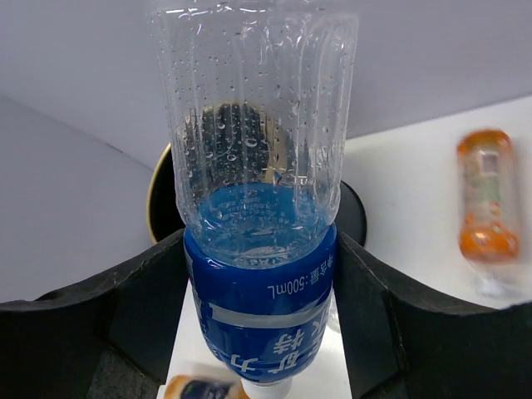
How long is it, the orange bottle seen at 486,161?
~171 mm

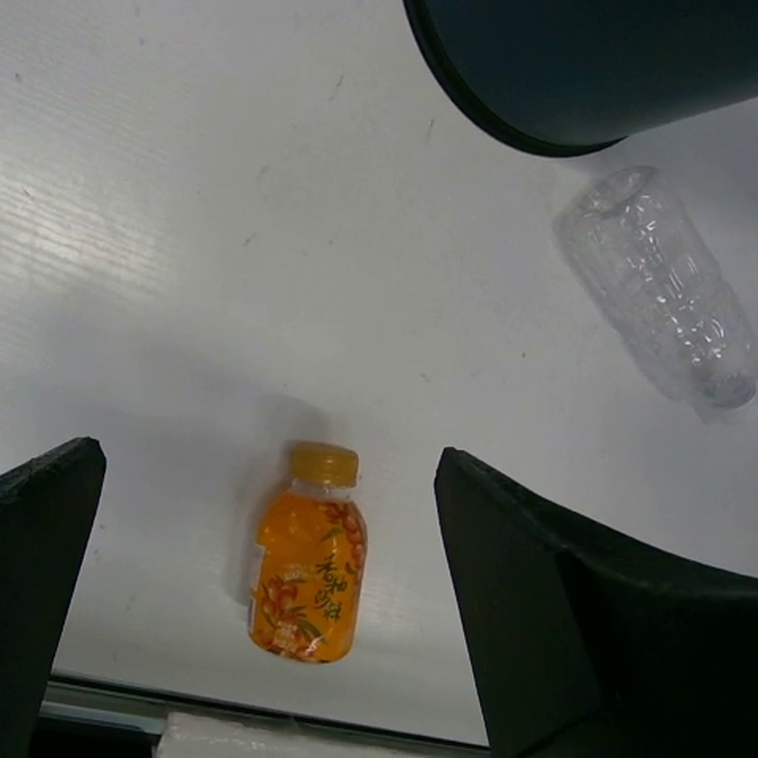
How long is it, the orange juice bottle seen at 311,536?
~117 mm

